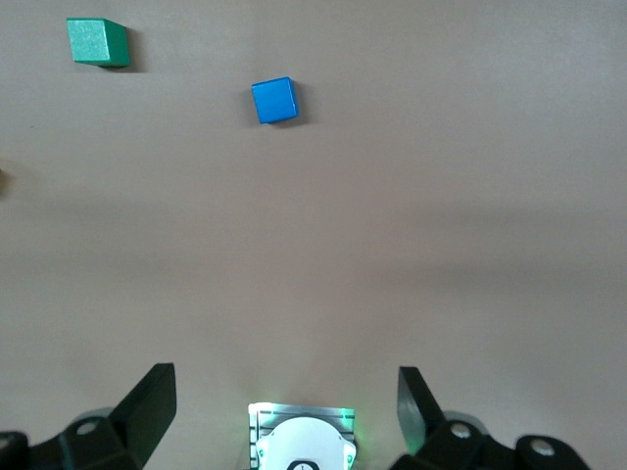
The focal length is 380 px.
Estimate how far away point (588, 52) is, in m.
0.49
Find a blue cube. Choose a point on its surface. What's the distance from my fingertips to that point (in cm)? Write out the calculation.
Where the fingertips would meet: at (291, 374), depth ≈ 16.4 cm
Blue cube: at (275, 95), depth ≈ 47.6 cm
Forward = object depth - fingertip depth = 47.6 - 16.4 = 31.2 cm
Right of the fingertips ≈ -4.0 cm
Down from the fingertips ≈ -23.8 cm
Straight-line distance = sqrt(forward^2 + right^2 + down^2) = sqrt(31.2^2 + (-4.0)^2 + (-23.8)^2) = 39.4 cm
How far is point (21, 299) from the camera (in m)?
0.65
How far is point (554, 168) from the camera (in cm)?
54.1
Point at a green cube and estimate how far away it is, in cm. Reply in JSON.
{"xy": [99, 43], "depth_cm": 46.5}
